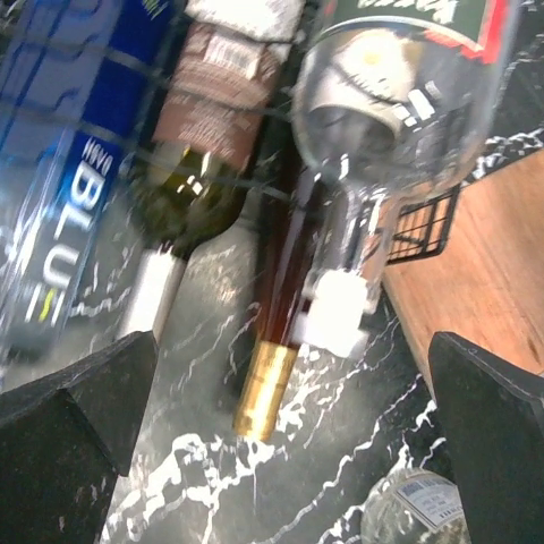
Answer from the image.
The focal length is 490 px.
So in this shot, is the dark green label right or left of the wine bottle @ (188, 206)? right
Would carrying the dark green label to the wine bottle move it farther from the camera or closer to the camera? farther
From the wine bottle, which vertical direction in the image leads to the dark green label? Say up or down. up
